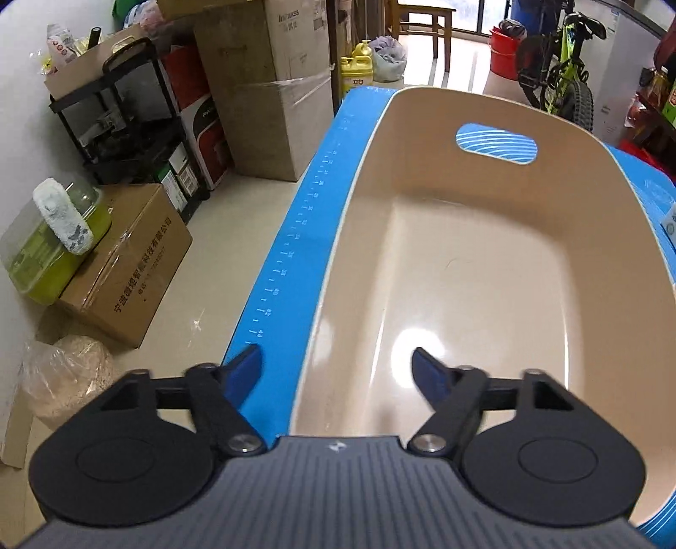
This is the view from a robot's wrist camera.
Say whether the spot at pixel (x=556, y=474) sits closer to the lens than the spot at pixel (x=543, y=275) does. Yes.
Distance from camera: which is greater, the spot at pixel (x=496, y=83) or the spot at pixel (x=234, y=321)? The spot at pixel (x=496, y=83).
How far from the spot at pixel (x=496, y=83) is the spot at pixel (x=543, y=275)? 75.5 in.
